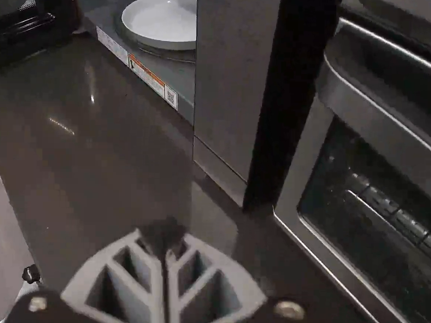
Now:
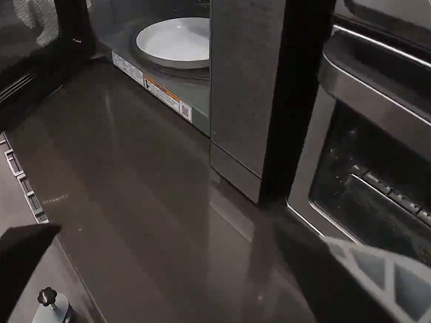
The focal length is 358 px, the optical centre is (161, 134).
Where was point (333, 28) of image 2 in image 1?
[339, 23]
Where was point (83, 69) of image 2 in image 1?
[62, 43]
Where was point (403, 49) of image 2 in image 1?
[424, 57]
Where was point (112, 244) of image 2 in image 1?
[81, 247]
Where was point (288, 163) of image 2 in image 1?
[277, 167]
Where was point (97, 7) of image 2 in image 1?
out of view
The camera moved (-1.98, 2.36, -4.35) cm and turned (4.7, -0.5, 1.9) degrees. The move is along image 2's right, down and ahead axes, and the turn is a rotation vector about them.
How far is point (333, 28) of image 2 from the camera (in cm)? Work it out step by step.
Match in image 1: (339, 23)
Lens distortion: too large to triangulate
Depth ~ 24.1 cm
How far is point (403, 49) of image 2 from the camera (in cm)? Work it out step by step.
Match in image 1: (424, 57)
Lens distortion: too large to triangulate
Depth ~ 20.3 cm
